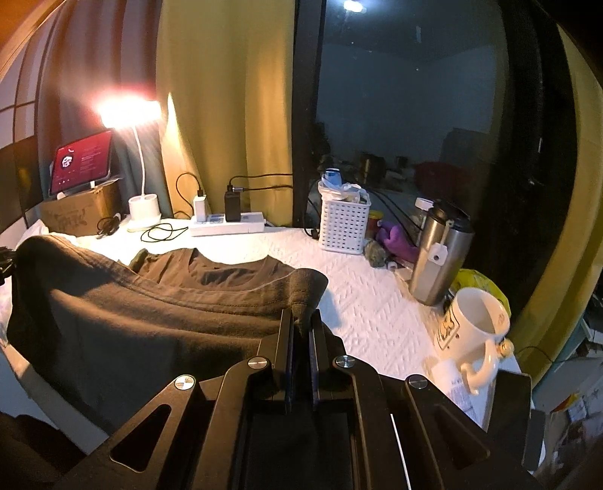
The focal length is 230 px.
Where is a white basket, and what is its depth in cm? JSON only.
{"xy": [344, 220], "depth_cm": 45.9}
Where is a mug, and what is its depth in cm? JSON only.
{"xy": [474, 327], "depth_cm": 21.4}
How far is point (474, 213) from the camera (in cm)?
63.8
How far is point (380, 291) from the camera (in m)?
0.391
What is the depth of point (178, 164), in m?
0.492
